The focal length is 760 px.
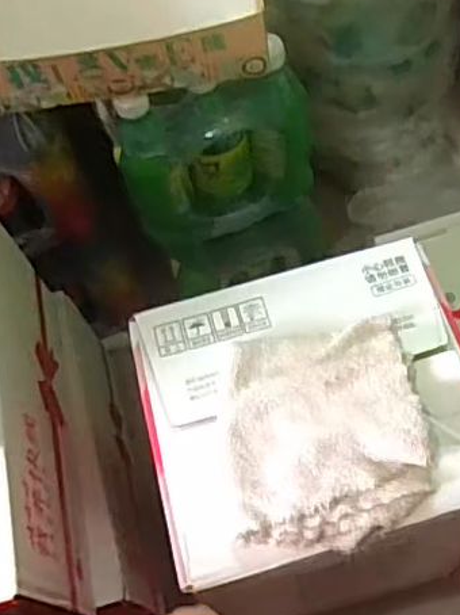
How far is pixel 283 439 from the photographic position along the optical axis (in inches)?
21.71

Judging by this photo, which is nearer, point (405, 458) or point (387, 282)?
point (405, 458)

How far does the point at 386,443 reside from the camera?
0.535 metres

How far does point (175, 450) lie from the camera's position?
0.585 metres

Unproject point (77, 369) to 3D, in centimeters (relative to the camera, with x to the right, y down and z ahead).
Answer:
(-17.0, 7.0, 86.6)

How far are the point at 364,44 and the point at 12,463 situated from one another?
65.7 centimetres

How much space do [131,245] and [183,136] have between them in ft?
0.901

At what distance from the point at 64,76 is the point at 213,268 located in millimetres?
363

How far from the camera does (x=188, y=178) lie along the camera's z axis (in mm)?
794

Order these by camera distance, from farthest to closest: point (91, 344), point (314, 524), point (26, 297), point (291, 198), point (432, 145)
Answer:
point (432, 145), point (91, 344), point (291, 198), point (26, 297), point (314, 524)

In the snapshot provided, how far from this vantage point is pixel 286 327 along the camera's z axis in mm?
627

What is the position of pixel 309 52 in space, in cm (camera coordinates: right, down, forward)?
(9.9, -31.1, 95.4)

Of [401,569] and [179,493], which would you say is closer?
[179,493]

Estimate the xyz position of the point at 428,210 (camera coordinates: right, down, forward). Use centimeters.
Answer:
(27.4, -13.3, 104.3)

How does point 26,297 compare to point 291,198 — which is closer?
point 26,297

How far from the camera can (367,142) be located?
1090 mm

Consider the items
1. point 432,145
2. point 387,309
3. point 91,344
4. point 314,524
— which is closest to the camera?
point 314,524

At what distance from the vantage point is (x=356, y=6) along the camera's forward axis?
89.6 centimetres

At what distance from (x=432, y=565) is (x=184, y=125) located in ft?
1.727

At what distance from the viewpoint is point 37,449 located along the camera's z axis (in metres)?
0.665

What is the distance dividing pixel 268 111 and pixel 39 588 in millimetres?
486

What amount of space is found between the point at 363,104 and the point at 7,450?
2.242 feet

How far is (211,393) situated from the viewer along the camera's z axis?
0.591 meters
